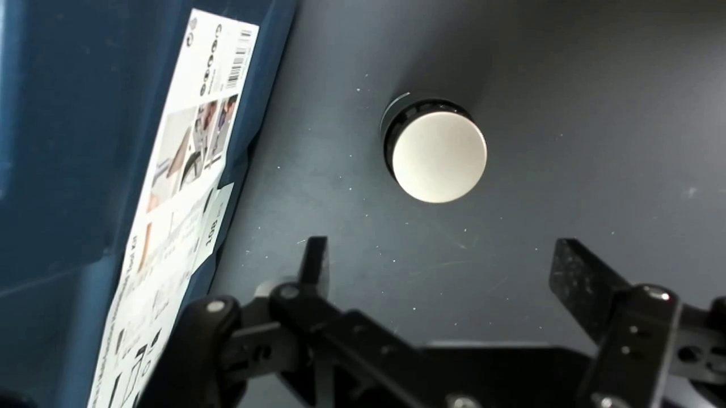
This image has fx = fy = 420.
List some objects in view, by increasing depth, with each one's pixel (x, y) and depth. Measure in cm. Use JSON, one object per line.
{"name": "blue plastic toolbox", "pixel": [85, 85], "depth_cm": 10.7}
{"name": "silver round knob", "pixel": [439, 157], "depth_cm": 23.9}

